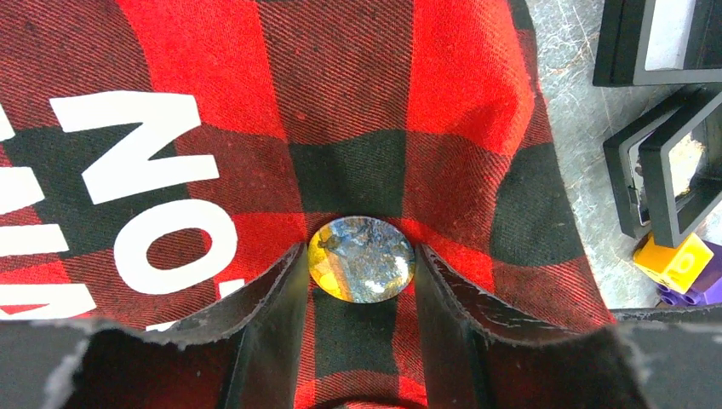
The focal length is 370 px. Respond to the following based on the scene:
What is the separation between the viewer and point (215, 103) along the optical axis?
0.376ft

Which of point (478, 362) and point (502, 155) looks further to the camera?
point (502, 155)

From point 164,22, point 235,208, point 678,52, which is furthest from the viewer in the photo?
point 678,52

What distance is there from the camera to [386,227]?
0.446 ft

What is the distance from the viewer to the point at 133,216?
11.7 cm

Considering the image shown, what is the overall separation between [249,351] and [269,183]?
0.239ft

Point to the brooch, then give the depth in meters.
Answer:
(361, 258), 0.136 meters

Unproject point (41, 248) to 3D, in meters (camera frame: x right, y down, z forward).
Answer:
(-0.099, 0.013, 0.111)

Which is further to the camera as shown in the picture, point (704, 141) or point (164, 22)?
point (704, 141)

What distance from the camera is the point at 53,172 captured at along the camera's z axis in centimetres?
10.7

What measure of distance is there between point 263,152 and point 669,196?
0.21 m

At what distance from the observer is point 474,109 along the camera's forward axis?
0.366 ft

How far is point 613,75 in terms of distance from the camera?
0.18 meters

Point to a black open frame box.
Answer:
(673, 170)

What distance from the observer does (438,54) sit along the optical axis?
10.6 cm

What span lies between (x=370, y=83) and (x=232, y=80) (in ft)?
0.14

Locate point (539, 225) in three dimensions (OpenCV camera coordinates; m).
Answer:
(0.054, 0.006, 0.115)

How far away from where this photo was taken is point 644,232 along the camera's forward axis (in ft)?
0.75

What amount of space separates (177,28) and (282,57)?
1.20 inches
